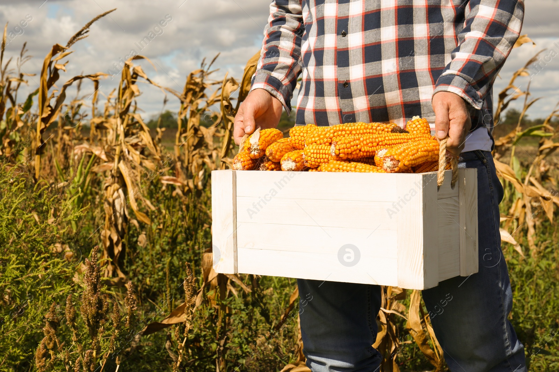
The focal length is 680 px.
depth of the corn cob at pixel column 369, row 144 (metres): 1.31
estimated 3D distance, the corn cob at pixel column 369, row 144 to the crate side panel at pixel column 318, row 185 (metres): 0.14
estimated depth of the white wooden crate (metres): 1.24
